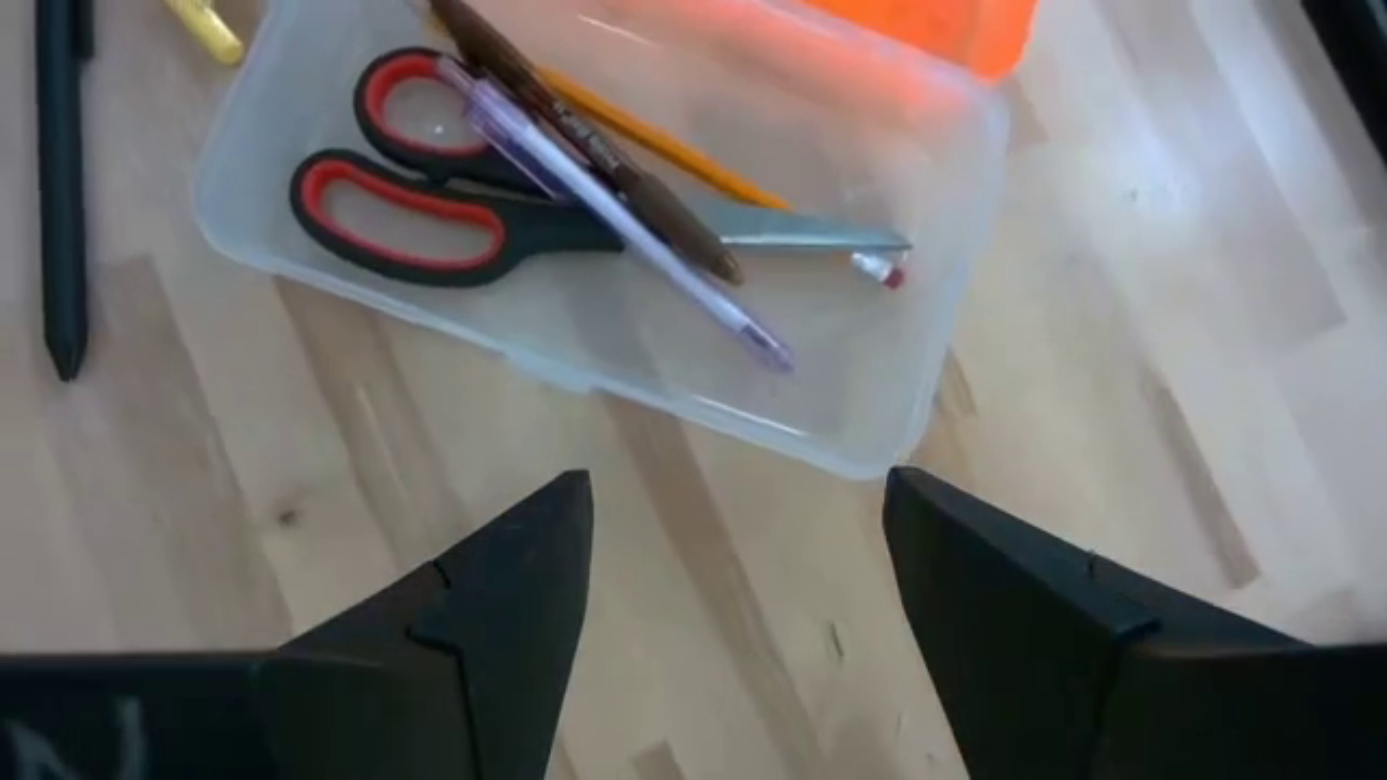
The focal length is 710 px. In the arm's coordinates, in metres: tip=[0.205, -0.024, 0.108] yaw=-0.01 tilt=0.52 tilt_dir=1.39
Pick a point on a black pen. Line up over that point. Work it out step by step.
Black pen: pixel (66, 282)
Going straight down, the gripper lands at: (687, 505)
Error right in the image ≈ -0.186 m
Error up in the image ≈ 0.064 m
Image right, in the arm's axes = (cos(yaw), sin(yaw)) = (cos(-0.01), sin(-0.01)) = (1.000, -0.010)
Image up, in the arm's axes = (-sin(yaw), cos(yaw)) = (0.010, 1.000)
Move = error right × image right + error up × image up = -0.186 × (1.000, -0.010) + 0.064 × (0.010, 1.000) = (-0.185, 0.066) m
Target = tip + move = (0.205, -0.024) + (-0.185, 0.066) = (0.020, 0.042) m
Distance to move = √((-0.185)² + 0.066²) = 0.196 m
Lined up already (within 0.02 m)? 0.196 ≥ 0.02, so no
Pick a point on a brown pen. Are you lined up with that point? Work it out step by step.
Brown pen: pixel (488, 53)
Going straight down, the gripper lands at: (687, 505)
Error right in the image ≈ -0.066 m
Error up in the image ≈ 0.143 m
Image right, in the arm's axes = (cos(yaw), sin(yaw)) = (cos(-0.01), sin(-0.01)) = (1.000, -0.010)
Image up, in the arm's axes = (-sin(yaw), cos(yaw)) = (0.010, 1.000)
Move = error right × image right + error up × image up = -0.066 × (1.000, -0.010) + 0.143 × (0.010, 1.000) = (-0.065, 0.144) m
Target = tip + move = (0.205, -0.024) + (-0.065, 0.144) = (0.140, 0.120) m
Distance to move = √((-0.065)² + 0.144²) = 0.158 m
Lined up (within 0.02 m)? 0.158 ≥ 0.02, so no
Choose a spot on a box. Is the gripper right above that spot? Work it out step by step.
Box: pixel (854, 122)
Going straight down, the gripper lands at: (687, 505)
Error right in the image ≈ 0.060 m
Error up in the image ≈ 0.137 m
Image right, in the arm's axes = (cos(yaw), sin(yaw)) = (cos(-0.01), sin(-0.01)) = (1.000, -0.010)
Image up, in the arm's axes = (-sin(yaw), cos(yaw)) = (0.010, 1.000)
Move = error right × image right + error up × image up = 0.060 × (1.000, -0.010) + 0.137 × (0.010, 1.000) = (0.061, 0.136) m
Target = tip + move = (0.205, -0.024) + (0.061, 0.136) = (0.266, 0.112) m
Distance to move = √(0.061² + 0.136²) = 0.149 m
Lined up (within 0.02 m)? 0.149 ≥ 0.02, so no
